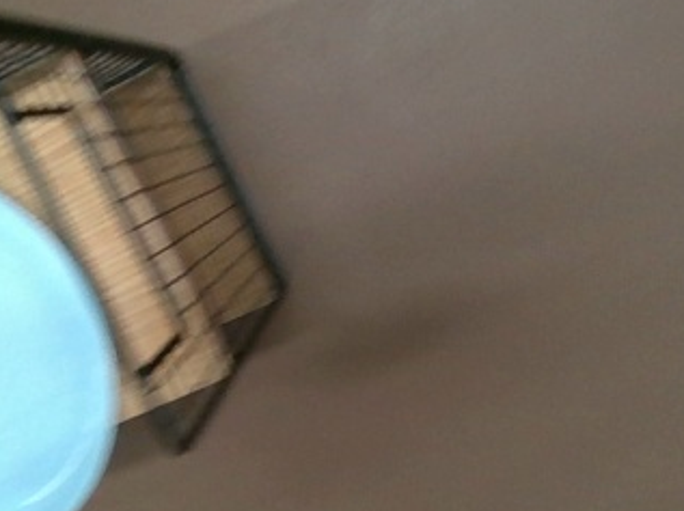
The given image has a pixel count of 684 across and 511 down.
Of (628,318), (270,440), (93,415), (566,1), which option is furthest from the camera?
(270,440)

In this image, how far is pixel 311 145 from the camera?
496mm

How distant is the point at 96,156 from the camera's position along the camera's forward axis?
0.313m

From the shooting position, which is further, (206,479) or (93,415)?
(206,479)

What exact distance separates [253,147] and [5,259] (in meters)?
0.227

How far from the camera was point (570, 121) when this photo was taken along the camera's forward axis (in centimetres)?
48.1

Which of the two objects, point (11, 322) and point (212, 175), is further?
point (212, 175)

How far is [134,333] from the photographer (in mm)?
329

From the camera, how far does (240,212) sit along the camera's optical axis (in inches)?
19.70

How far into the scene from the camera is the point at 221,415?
53.3 centimetres

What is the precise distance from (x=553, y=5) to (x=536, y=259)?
0.470 feet

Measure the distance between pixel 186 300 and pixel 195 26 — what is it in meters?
0.215

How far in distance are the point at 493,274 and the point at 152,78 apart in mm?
228

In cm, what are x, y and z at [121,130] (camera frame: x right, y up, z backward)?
(-9.7, 5.5, -36.4)

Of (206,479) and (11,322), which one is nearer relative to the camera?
(11,322)

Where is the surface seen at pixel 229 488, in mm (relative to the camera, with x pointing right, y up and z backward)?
(-74, -153, -542)

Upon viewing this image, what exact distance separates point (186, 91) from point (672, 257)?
0.979 ft

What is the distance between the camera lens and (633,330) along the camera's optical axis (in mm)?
502

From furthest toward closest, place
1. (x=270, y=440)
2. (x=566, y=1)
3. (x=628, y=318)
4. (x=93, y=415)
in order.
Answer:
(x=270, y=440), (x=628, y=318), (x=566, y=1), (x=93, y=415)

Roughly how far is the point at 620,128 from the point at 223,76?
22.9 centimetres

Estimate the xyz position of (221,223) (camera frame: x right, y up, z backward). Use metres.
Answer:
(-0.066, 0.018, -0.453)

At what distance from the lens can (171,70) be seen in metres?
0.485

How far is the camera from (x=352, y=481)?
53.4 cm
